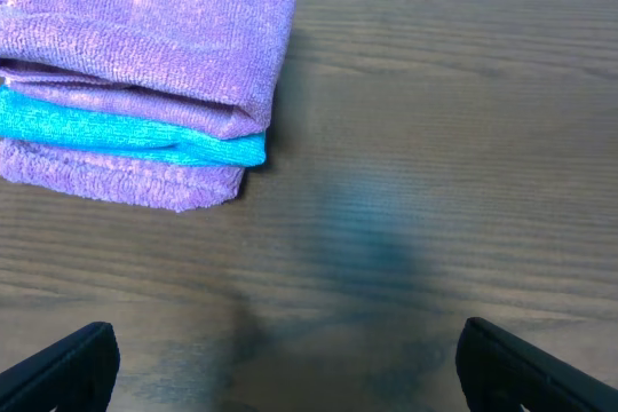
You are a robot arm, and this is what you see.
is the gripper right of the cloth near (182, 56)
Yep
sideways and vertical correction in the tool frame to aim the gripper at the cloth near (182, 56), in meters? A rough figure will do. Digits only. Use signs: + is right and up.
[-0.04, 0.06]
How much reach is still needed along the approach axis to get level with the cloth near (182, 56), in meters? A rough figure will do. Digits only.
0.11
